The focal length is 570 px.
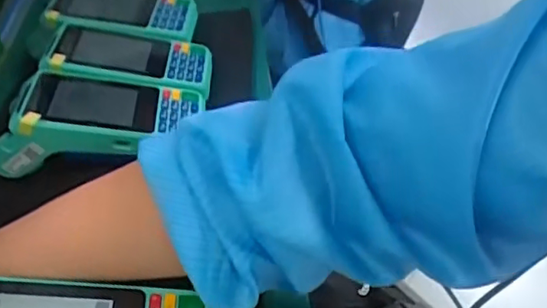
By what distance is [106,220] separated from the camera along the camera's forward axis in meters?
0.35

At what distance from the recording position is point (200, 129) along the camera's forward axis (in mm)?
288

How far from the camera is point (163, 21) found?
0.59 m

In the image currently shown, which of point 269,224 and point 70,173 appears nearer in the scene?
point 269,224

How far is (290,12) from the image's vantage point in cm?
87.6

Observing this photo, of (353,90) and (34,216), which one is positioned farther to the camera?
(34,216)

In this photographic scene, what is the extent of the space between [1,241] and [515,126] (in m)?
0.30

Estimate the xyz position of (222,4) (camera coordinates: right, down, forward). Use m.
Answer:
(-0.091, -0.265, 1.007)

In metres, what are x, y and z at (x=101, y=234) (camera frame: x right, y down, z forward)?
(-0.108, 0.050, 0.355)

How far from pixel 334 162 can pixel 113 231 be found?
163 millimetres

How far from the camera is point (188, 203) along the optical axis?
283 mm

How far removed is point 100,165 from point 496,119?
1.114 feet

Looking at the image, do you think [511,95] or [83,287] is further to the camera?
[83,287]

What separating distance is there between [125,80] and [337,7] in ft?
1.83

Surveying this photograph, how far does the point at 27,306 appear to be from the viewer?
31.0 cm

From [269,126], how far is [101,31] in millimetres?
351

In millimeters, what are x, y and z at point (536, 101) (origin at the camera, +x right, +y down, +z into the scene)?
(97, -19, 212)

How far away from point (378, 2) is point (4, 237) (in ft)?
2.51

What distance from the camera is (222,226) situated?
278 mm

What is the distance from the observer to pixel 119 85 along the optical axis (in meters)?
0.50

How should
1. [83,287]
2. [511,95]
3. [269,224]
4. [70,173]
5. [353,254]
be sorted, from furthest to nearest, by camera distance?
[70,173] → [83,287] → [353,254] → [269,224] → [511,95]

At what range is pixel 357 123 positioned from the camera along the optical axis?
26.3 centimetres

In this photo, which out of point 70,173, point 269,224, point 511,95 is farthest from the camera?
point 70,173
